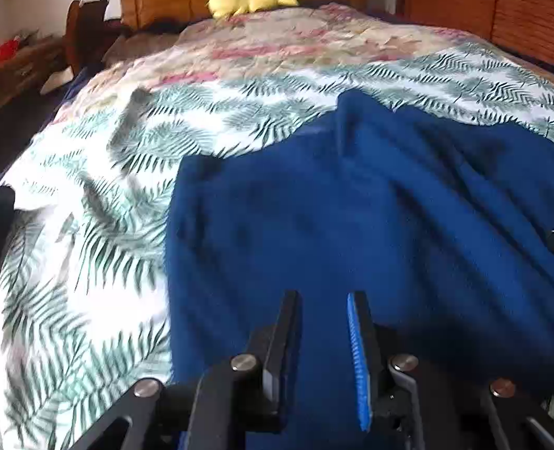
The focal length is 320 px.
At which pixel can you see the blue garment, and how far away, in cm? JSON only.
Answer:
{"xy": [382, 227], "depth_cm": 20.7}

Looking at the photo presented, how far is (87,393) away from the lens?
0.162 meters

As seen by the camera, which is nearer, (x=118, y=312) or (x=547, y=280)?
(x=547, y=280)

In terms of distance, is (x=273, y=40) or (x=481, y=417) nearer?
(x=481, y=417)

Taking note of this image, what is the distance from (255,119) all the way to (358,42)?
2.188 feet

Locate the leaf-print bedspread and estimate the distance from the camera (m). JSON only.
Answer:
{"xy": [84, 237], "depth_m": 0.275}

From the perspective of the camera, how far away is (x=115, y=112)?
22.17 inches

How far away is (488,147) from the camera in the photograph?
0.995ft

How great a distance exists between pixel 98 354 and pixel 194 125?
380mm

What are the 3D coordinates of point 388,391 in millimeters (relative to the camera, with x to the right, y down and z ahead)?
(27, 43, 70)

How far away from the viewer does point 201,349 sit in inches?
6.06

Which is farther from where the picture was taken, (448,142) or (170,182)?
(170,182)

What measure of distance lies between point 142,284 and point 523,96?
2.320 ft

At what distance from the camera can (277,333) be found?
0.312 feet

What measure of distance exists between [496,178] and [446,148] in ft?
0.198

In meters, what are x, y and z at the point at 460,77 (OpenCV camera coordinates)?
(0.395, -0.332, 0.572)

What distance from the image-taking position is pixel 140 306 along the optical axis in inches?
8.45

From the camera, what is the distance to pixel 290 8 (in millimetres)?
1383

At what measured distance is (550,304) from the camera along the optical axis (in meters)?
0.133
